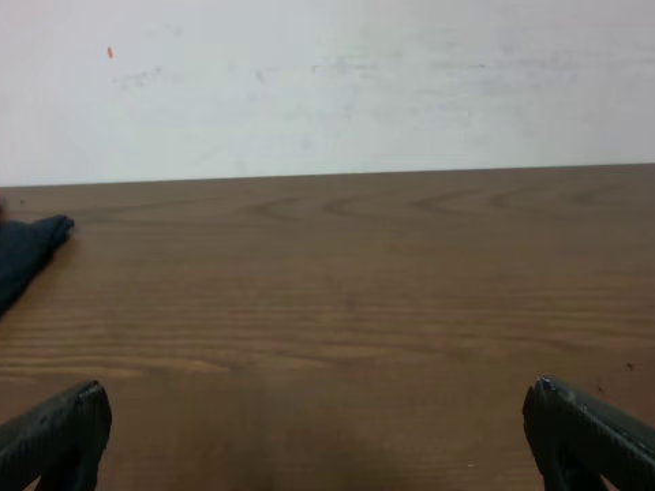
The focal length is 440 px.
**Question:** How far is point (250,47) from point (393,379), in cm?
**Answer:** ~42.2 centimetres.

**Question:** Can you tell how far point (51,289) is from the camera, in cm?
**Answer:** ~40.2 centimetres.

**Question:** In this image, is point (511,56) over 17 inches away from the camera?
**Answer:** Yep.

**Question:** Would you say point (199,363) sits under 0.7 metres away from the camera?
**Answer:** Yep.

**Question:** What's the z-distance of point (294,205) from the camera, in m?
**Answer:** ~0.541 metres.

